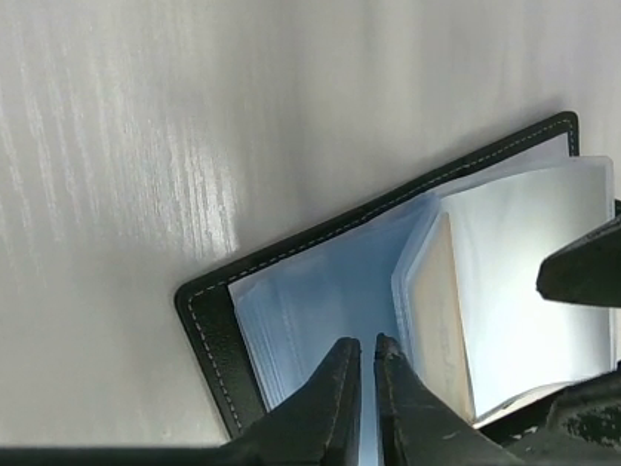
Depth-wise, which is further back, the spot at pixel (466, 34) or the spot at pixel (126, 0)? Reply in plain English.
The spot at pixel (466, 34) is further.
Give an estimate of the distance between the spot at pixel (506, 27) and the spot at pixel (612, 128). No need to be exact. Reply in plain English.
Estimated: 3 in.
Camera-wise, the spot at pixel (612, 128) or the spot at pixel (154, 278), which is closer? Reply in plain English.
The spot at pixel (154, 278).
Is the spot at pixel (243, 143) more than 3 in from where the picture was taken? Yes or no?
Yes
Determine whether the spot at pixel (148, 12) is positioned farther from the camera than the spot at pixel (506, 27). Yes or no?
No
